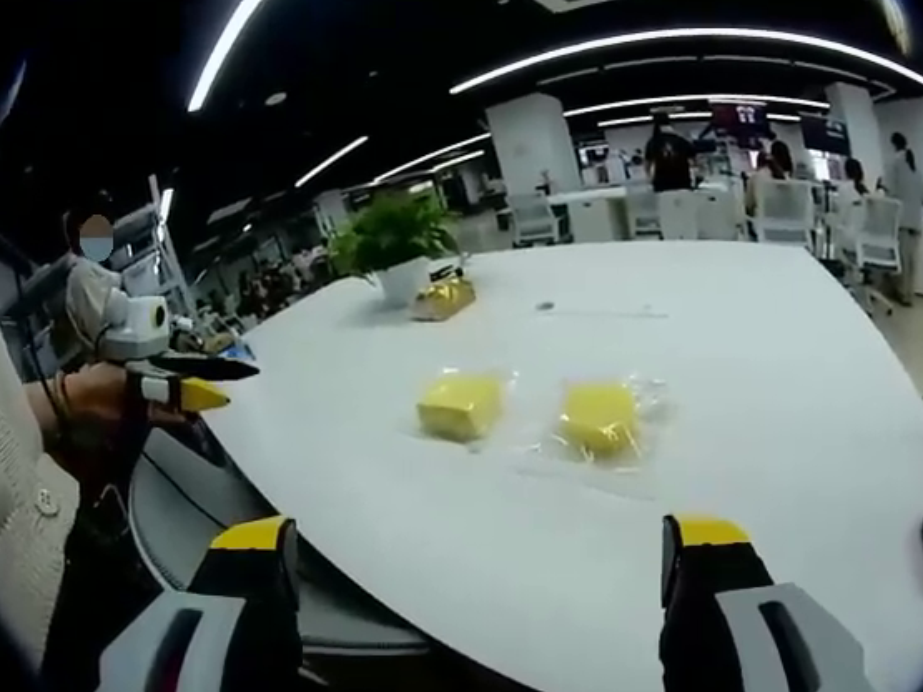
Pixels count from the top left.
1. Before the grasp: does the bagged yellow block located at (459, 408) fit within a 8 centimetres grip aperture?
no
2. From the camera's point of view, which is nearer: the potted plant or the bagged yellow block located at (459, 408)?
the bagged yellow block
